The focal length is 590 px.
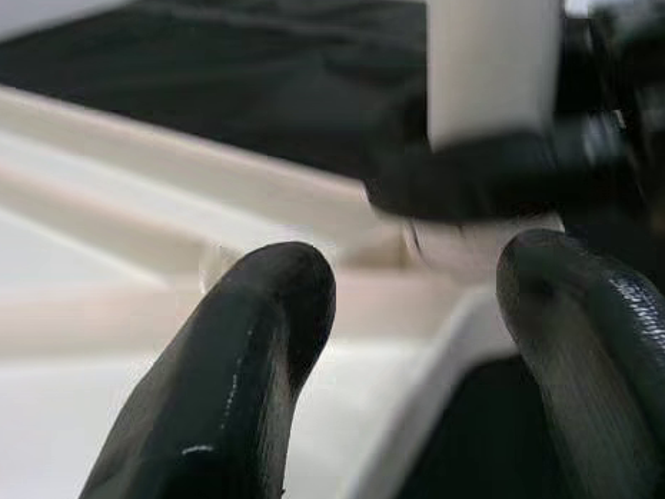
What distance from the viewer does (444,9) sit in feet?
0.439

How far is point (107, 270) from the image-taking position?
0.767ft

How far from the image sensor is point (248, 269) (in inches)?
3.34

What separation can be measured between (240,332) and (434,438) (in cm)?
11.5

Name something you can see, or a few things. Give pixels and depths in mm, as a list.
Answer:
- white leg [495,12]: 128 mm

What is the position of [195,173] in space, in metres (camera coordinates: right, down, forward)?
(-0.060, -0.034, 0.261)

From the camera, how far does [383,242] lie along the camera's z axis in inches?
7.37

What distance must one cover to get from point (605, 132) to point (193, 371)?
0.106m

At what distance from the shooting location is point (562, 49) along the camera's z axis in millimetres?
141

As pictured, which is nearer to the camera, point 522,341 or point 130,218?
point 522,341

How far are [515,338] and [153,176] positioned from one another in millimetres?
219

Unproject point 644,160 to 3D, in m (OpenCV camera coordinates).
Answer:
(0.069, -0.020, 0.123)

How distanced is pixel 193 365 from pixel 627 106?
112 millimetres

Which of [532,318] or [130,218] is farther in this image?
[130,218]

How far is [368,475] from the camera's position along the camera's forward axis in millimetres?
152

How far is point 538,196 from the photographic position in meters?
0.128

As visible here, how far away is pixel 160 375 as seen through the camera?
65 millimetres

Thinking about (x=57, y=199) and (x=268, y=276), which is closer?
(x=268, y=276)
